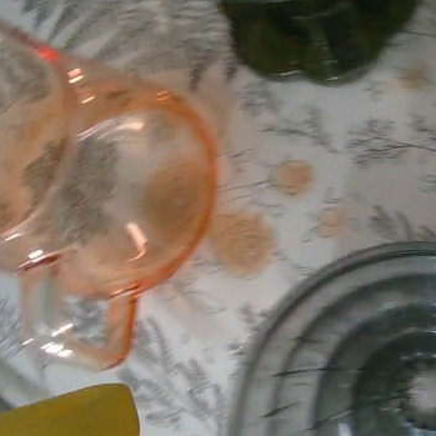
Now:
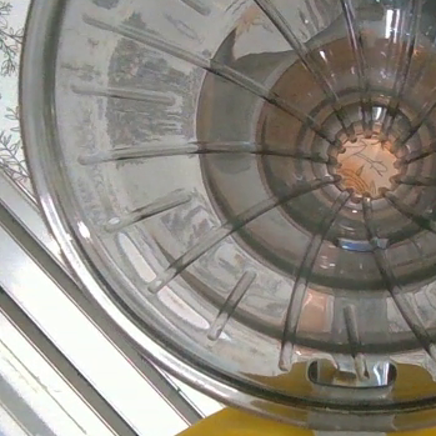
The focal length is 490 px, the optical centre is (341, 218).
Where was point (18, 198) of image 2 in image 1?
out of view
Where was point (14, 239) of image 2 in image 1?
out of view
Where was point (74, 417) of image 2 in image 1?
out of view
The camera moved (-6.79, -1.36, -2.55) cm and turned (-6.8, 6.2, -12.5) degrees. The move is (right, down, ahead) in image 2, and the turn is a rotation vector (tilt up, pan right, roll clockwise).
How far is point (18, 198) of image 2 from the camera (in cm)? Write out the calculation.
Same point in image 1: out of view, so can't triangulate
Estimated depth: about 24.9 cm
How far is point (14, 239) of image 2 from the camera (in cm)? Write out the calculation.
Same point in image 1: out of view, so can't triangulate
Estimated depth: about 24.8 cm
